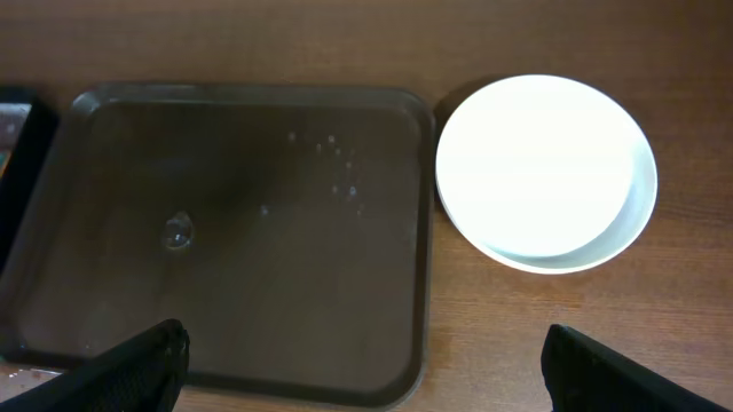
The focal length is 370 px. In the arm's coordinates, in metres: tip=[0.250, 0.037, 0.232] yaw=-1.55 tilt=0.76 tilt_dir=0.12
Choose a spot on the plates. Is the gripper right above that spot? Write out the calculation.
Plates: at (538, 166)
Going straight down, the gripper lands at: (388, 334)
Error right in the picture ≈ 0.146 m
Error up in the picture ≈ 0.154 m
Picture right, in the arm's axes = (cos(yaw), sin(yaw)) = (cos(-1.55), sin(-1.55)) = (0.021, -1.000)
Picture up, in the arm's axes = (-sin(yaw), cos(yaw)) = (1.000, 0.021)
Move = error right × picture right + error up × picture up = 0.146 × (0.021, -1.000) + 0.154 × (1.000, 0.021) = (0.157, -0.143) m
Goal = tip + move = (0.250, 0.037) + (0.157, -0.143) = (0.407, -0.106) m
Distance to move = √(0.157² + (-0.143)²) = 0.212 m
Lined up (within 0.02 m)? 0.212 ≥ 0.02, so no
